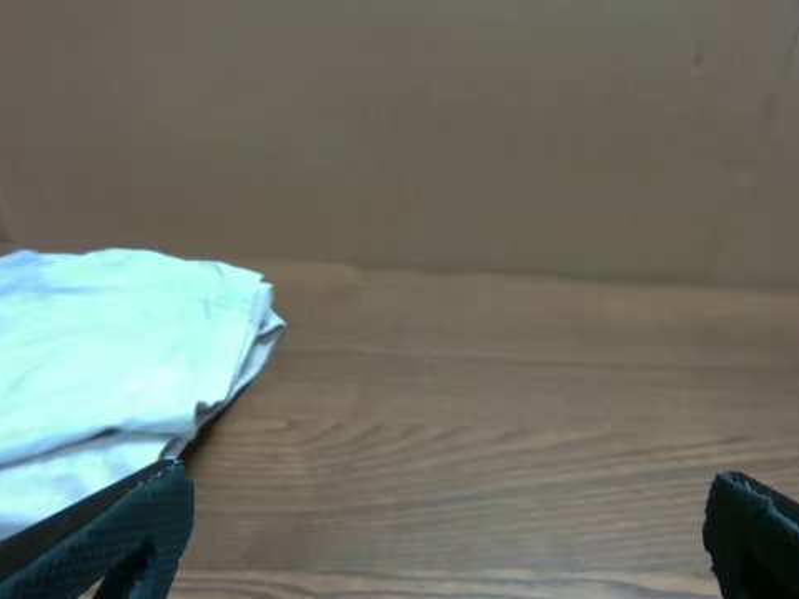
Is the white garment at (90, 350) still farther away than 0.49 m along the line the tool tip is pointing? Write 1 for yes and 0 for no. 0
Sideways adjustment for the white garment? 0.262 m to the left.
